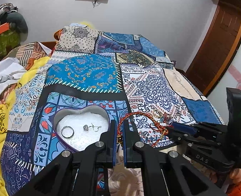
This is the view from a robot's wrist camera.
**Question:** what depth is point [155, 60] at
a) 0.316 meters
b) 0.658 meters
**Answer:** b) 0.658 meters

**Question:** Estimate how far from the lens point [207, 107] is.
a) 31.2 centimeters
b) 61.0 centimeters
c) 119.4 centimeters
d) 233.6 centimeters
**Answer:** a) 31.2 centimeters

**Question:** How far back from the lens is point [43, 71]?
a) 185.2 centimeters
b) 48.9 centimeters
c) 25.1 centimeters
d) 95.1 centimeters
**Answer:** c) 25.1 centimeters

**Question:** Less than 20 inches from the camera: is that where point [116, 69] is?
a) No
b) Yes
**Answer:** b) Yes

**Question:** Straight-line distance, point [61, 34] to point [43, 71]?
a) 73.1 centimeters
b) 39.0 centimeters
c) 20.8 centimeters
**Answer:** b) 39.0 centimeters

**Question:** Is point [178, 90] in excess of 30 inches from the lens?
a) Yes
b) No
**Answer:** b) No

